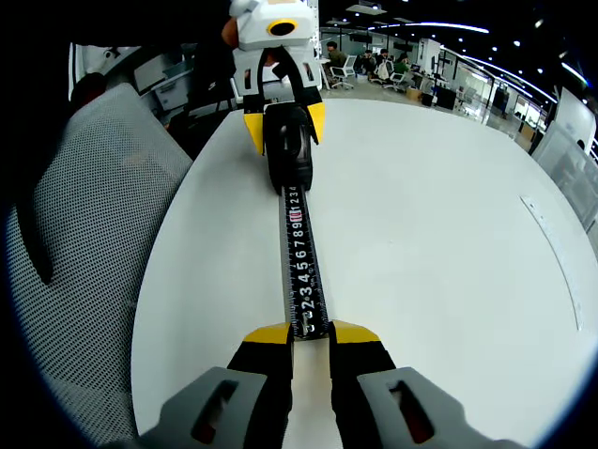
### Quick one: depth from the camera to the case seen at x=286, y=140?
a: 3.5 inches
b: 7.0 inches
b

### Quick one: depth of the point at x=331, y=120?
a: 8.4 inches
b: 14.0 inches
b

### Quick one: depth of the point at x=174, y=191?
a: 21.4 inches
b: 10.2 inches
b

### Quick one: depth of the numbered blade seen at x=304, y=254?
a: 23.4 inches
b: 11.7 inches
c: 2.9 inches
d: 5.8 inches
d

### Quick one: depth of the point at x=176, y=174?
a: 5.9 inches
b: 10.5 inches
b

